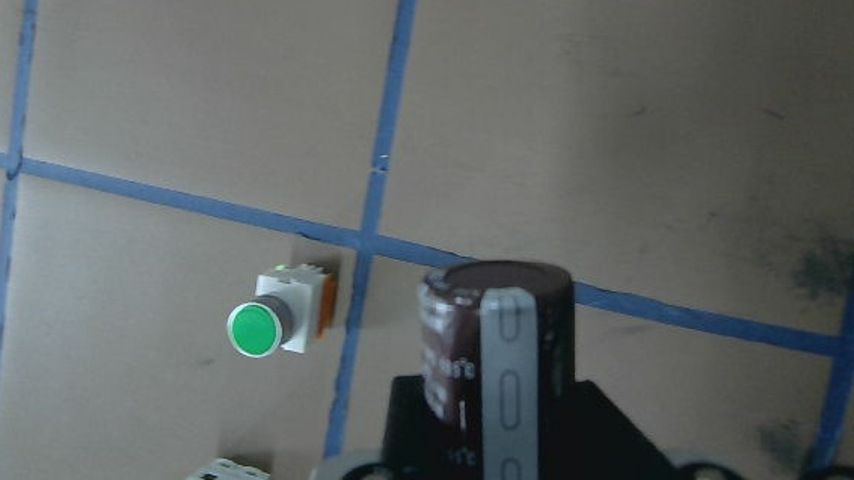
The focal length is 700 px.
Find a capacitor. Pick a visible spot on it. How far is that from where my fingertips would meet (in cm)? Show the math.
Where the fingertips would meet: pixel (497, 419), depth ≈ 16.0 cm
Capacitor: pixel (497, 317), depth ≈ 12.1 cm
Ahead = object depth - fingertip depth = 12.1 - 16.0 = -3.9 cm
Right of the fingertips ≈ -0.3 cm
Down from the fingertips ≈ -3.2 cm
Total distance = sqrt(ahead^2 + right^2 + down^2) = sqrt((-3.9)^2 + (-0.3)^2 + (-3.2)^2) = 5.1 cm
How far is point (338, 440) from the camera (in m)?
0.393
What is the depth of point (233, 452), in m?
0.411
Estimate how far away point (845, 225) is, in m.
0.322
